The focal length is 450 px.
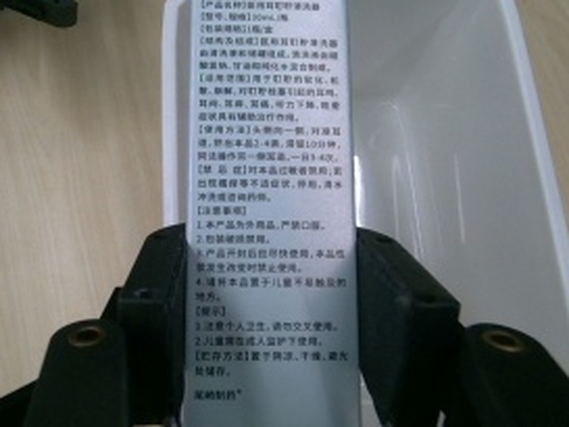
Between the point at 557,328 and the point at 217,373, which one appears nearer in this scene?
the point at 217,373

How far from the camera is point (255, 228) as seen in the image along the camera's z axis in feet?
0.261

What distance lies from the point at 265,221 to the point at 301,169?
0.011 m

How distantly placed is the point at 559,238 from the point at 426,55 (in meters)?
0.154

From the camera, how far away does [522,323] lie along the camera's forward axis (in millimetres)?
242

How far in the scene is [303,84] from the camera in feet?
0.279

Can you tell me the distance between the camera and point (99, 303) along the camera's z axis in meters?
0.315

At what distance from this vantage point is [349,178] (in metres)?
0.084

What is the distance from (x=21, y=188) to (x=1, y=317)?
100 millimetres

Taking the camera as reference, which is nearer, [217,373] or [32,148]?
[217,373]

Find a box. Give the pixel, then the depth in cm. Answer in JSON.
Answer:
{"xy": [267, 186], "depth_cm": 8.1}

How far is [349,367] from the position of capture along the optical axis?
0.262 ft

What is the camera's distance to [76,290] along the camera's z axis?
0.316m

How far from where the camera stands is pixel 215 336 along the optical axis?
0.250 feet

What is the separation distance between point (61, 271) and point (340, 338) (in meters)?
0.296

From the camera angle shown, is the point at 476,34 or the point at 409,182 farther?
the point at 409,182

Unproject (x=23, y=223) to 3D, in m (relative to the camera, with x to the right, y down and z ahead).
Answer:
(-0.199, 0.008, 0.323)

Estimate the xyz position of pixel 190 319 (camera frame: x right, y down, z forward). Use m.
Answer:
(-0.016, 0.018, 0.077)
